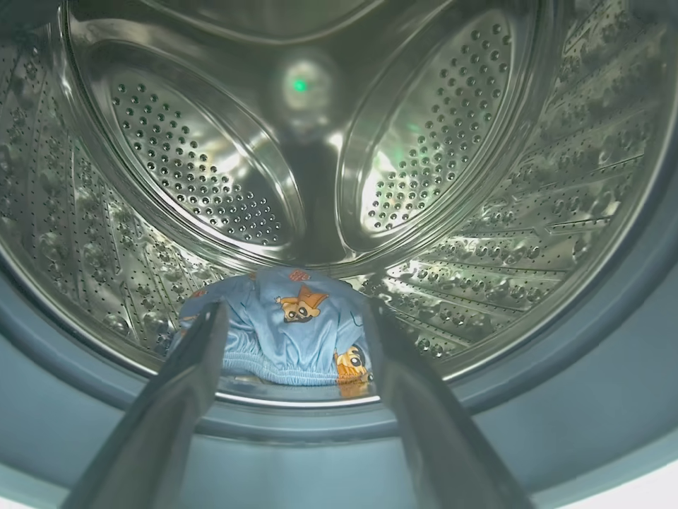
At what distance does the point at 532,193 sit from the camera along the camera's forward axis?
1.245 feet

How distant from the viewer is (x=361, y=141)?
0.404 m

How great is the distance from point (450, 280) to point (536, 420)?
254mm

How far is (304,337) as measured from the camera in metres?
0.283

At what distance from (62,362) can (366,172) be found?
1.166ft

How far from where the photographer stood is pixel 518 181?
1.309 feet

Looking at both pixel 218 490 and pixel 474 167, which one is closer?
pixel 218 490

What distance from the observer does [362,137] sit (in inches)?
15.79

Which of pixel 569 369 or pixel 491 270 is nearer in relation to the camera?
pixel 569 369

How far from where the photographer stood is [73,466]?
149mm

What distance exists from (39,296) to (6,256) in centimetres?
2.8

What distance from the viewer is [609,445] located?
0.155m

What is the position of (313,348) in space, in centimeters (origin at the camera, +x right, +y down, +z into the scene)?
(-2.1, 7.6, 27.9)

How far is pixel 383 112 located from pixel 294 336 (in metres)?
0.265

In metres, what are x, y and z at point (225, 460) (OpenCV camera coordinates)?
(-0.069, 0.125, 0.205)

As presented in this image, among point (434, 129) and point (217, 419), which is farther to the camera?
point (434, 129)

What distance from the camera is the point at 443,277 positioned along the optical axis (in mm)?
440

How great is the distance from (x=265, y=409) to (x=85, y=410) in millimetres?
115

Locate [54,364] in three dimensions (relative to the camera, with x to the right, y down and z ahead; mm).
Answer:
(-149, 58, 166)

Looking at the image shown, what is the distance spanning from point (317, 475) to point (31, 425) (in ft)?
0.502

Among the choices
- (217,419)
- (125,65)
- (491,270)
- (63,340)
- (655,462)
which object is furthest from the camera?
(491,270)

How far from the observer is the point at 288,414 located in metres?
0.245

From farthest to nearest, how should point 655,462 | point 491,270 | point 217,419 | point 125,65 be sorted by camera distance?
1. point 491,270
2. point 125,65
3. point 217,419
4. point 655,462
